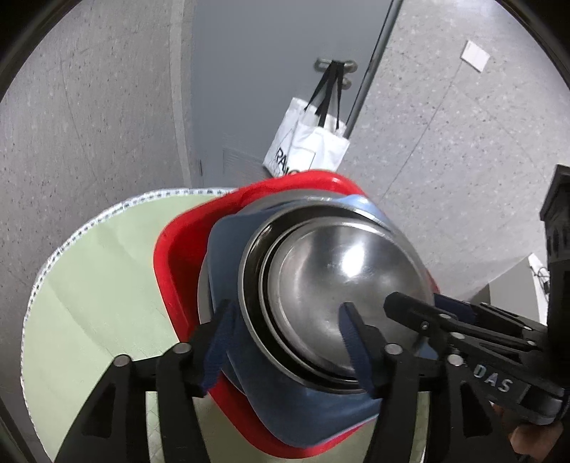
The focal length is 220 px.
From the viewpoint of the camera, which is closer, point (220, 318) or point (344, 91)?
point (220, 318)

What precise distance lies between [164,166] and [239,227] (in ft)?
4.756

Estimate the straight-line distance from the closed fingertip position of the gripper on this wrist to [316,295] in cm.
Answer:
3.6

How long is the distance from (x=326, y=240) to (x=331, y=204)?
28mm

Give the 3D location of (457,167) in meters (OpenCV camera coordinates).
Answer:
(0.725, -0.330, 0.675)

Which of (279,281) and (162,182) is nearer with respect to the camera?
(279,281)

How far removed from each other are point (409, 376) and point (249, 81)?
119.3cm

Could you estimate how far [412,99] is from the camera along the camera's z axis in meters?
0.588

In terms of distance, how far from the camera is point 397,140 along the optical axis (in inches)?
29.44

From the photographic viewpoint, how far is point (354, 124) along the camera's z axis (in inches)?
31.62

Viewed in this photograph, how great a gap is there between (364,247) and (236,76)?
114.0 cm

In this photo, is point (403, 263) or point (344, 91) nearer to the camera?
point (403, 263)

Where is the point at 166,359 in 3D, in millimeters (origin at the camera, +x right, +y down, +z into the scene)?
(-45, 43, 67)

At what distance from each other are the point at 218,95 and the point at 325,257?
1237mm

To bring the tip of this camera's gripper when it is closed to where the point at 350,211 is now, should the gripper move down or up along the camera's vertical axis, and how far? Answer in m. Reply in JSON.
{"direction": "up", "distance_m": 0.062}

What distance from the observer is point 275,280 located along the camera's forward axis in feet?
0.478

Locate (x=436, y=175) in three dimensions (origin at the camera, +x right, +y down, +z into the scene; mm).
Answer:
(658, -308, 757)

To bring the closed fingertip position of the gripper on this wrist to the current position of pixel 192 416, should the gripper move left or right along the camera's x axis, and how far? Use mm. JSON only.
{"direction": "left", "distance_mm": 26}

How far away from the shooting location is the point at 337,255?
166 mm

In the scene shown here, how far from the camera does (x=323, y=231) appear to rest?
161 mm

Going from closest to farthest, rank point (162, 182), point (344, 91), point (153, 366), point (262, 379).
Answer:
point (153, 366)
point (262, 379)
point (344, 91)
point (162, 182)

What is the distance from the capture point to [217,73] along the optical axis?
867 mm

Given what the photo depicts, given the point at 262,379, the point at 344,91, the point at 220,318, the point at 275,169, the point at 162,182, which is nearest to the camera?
the point at 220,318

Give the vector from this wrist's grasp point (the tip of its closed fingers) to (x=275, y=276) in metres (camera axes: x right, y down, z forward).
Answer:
(-0.006, -0.015, 0.016)

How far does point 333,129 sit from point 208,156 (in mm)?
935

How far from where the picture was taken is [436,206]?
862mm

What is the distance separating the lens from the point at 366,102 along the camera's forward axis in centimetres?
69.0
